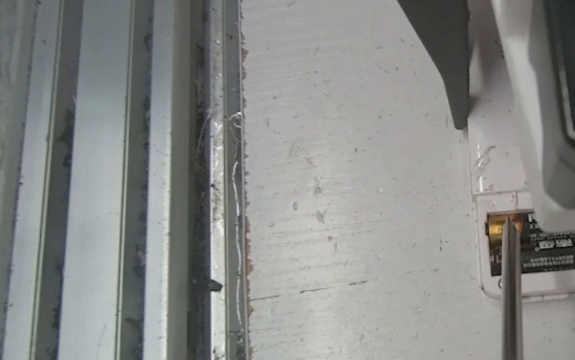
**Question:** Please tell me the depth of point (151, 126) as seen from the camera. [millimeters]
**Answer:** 242 millimeters

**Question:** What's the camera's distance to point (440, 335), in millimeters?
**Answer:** 176 millimeters

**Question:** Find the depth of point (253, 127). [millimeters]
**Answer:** 228 millimeters

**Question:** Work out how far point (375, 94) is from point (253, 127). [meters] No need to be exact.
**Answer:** 0.05 meters

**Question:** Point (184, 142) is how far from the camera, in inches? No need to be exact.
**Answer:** 9 inches

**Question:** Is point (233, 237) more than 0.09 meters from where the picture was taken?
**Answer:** yes

